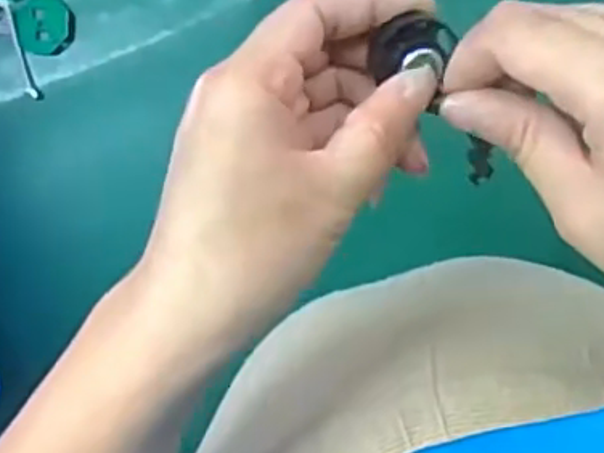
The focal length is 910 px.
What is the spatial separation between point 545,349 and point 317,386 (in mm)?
86

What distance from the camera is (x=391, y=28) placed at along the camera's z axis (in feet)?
0.956

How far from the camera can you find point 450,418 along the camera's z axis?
1.002ft

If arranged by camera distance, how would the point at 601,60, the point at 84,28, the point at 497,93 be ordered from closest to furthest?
the point at 601,60
the point at 497,93
the point at 84,28

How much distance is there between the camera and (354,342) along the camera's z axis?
0.360 m

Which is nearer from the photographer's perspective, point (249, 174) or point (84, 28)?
point (249, 174)

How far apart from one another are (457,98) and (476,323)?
0.110 metres

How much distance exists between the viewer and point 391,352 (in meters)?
0.344

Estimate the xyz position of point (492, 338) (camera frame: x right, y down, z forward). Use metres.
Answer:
(0.072, 0.042, 0.346)

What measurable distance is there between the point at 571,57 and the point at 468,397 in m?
0.125

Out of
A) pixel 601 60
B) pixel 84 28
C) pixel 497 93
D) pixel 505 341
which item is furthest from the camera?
pixel 84 28

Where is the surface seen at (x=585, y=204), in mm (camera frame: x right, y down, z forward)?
(79, -6, 253)

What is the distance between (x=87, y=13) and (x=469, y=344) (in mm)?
325

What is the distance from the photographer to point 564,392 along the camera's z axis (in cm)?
30.7

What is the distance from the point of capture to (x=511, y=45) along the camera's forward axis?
0.817ft

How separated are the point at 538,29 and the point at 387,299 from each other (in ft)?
0.556

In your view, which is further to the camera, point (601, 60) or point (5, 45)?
point (5, 45)

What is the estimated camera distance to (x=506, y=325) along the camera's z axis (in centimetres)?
35.5

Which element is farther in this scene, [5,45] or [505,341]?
[5,45]

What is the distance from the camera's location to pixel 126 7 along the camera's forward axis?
0.545 metres

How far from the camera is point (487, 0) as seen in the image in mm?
581

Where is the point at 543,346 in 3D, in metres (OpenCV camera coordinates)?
(0.090, 0.044, 0.339)

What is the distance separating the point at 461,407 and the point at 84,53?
1.135 feet
